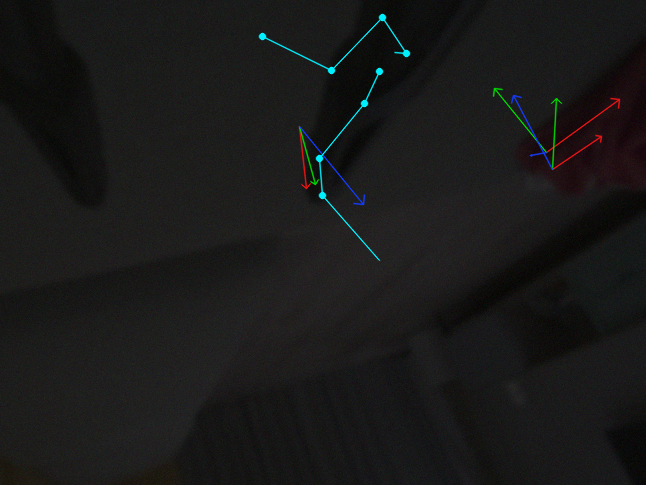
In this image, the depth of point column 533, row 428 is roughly 3.26 metres.
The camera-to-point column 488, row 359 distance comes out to 2.98 metres.
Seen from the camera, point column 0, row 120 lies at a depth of 0.20 metres.
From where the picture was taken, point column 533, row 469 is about 3.33 metres away.
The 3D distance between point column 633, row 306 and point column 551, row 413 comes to 1.14 metres.
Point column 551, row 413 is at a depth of 3.13 metres.
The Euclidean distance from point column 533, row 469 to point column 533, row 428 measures 0.28 metres.
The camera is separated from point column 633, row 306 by 2.25 metres.
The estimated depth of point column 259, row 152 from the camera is 0.31 metres.
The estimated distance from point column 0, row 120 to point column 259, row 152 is 0.15 metres.
